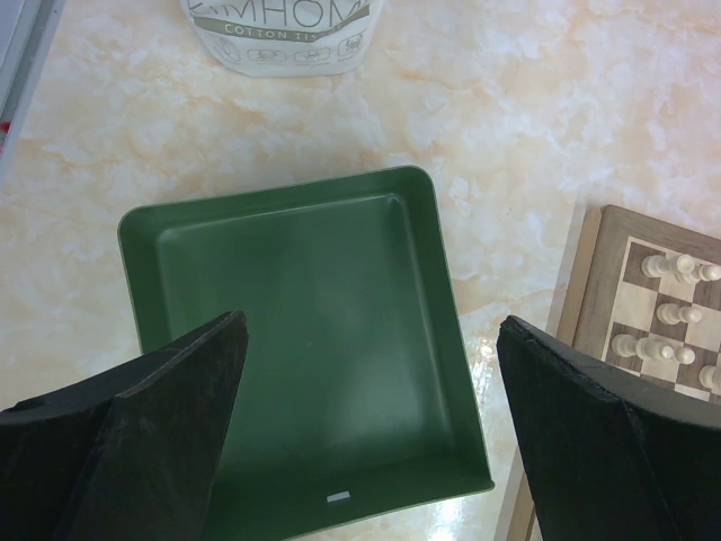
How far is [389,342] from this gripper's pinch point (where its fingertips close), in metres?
0.168

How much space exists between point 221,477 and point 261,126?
24.1 cm

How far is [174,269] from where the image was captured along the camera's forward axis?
29.5 centimetres

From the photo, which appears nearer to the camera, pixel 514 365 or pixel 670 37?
pixel 514 365

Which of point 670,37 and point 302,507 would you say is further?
point 670,37

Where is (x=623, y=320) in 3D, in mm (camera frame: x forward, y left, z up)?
(317, -187, -36)

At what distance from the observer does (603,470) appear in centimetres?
8.1

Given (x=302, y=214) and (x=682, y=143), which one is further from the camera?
(x=682, y=143)

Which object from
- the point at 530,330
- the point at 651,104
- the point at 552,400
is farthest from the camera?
the point at 651,104

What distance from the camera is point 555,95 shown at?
1.138ft

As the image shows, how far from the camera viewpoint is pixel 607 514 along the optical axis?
3.15 inches

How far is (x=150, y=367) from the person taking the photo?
0.315 feet

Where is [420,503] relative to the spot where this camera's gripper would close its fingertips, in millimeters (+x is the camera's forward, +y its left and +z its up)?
(111, -31, -119)

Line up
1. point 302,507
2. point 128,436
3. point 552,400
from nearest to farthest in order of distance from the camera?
point 128,436
point 552,400
point 302,507

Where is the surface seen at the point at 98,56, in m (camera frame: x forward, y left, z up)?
(0.297, 0.183, 0.146)

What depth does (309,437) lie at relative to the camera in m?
0.302

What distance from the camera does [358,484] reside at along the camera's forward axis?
0.951ft

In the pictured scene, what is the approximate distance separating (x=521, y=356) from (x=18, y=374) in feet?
1.018

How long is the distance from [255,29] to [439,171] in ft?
0.512

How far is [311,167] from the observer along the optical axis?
31.4 centimetres

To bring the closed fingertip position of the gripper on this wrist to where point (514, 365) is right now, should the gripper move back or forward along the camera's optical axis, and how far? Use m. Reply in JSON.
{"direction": "back", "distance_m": 0.018}

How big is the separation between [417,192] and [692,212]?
0.246m

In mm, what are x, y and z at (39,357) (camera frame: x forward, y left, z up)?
(281, 211, -56)

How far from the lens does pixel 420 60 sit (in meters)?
0.331

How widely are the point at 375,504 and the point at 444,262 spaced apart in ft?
0.500

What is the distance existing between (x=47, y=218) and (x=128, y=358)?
10.7cm

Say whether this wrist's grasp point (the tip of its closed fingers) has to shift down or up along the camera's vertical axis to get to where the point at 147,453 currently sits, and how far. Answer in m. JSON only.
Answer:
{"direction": "down", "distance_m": 0.017}
